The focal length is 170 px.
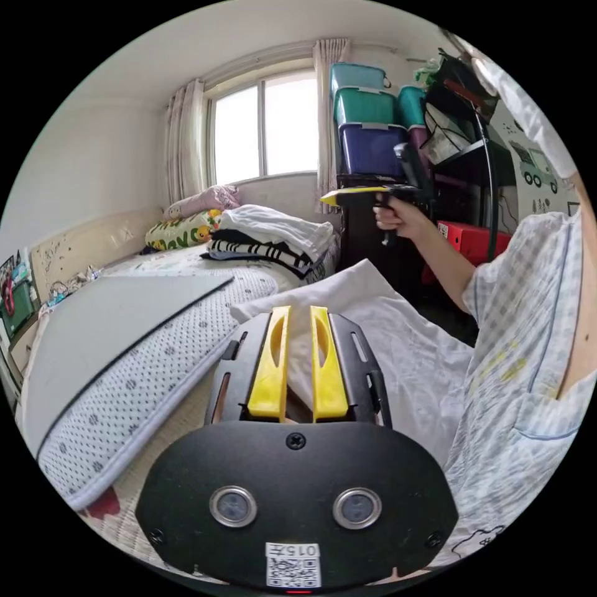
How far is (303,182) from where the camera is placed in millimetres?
2024

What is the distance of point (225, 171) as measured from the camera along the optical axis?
233.7 cm

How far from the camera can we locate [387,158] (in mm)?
997

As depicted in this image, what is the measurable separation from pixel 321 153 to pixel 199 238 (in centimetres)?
172.3

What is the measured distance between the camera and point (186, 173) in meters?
2.048

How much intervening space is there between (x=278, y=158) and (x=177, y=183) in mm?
1857

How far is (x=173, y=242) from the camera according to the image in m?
1.787

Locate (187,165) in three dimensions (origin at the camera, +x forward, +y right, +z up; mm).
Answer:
(1966, -1895, 2316)

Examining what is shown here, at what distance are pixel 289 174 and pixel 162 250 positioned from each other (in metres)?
2.040

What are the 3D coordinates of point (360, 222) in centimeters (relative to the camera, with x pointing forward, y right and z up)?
(130.4, 49.3, 67.7)

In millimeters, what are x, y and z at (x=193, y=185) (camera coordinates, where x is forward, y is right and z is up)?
(2174, -1792, 1986)

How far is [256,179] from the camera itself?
6.915 feet

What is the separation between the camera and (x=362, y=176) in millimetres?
1138

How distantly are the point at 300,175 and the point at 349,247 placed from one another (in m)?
1.450

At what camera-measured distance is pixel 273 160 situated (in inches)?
82.63

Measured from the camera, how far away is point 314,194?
6.751 ft
